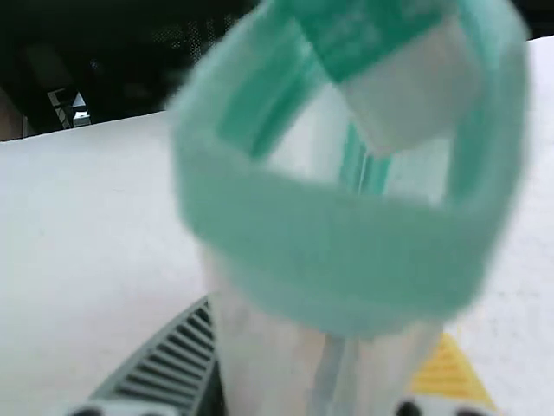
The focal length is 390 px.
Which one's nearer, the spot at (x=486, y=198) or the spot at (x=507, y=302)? the spot at (x=507, y=302)
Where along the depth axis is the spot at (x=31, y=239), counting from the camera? roughly 0.310 metres
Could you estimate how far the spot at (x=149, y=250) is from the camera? roughly 0.299 metres
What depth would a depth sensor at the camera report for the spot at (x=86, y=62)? roughly 0.545 metres
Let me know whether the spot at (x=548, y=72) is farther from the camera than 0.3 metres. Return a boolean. true
